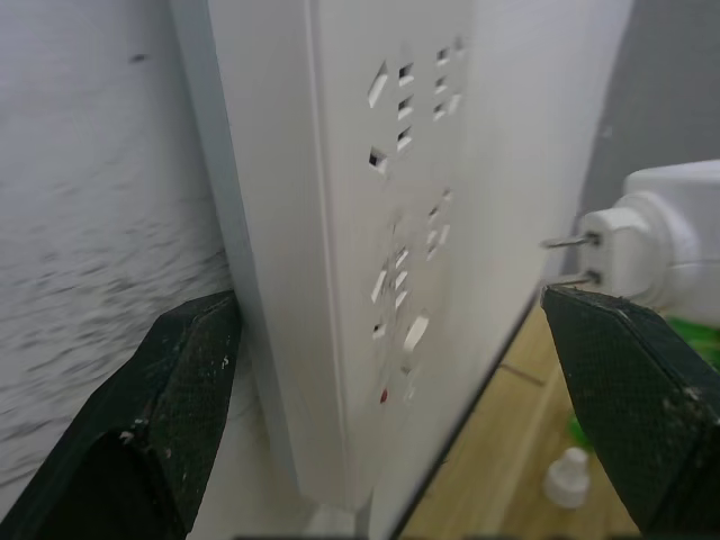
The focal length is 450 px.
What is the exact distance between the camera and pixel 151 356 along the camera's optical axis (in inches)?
2.68

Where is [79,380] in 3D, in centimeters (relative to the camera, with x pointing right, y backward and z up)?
(-5.2, -8.2, -2.2)

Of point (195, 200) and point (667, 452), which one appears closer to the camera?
point (667, 452)

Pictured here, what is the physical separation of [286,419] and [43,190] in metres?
0.066

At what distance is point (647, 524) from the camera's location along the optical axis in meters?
0.064

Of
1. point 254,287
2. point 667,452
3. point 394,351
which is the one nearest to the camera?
point 667,452

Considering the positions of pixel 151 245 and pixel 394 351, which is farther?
pixel 394 351

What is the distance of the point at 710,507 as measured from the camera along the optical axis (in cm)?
5.8

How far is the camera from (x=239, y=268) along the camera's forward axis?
0.281 feet

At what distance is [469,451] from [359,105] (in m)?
0.325

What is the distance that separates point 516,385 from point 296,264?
37.3cm

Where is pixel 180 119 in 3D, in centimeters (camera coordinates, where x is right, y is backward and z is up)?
(-3.3, -8.3, 2.7)

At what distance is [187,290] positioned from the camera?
0.097m

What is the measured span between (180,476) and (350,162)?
56 mm

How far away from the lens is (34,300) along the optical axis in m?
0.072

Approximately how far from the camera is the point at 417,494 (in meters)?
0.317

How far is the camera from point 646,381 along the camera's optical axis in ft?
0.214

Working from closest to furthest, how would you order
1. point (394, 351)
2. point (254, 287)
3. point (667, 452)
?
point (667, 452)
point (254, 287)
point (394, 351)

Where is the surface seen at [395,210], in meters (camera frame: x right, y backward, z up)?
(0.009, -0.098, 0.012)

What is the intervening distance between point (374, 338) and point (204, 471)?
0.047m

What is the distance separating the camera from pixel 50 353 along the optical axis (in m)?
0.077

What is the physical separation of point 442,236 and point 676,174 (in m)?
0.066

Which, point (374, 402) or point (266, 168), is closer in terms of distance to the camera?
point (266, 168)
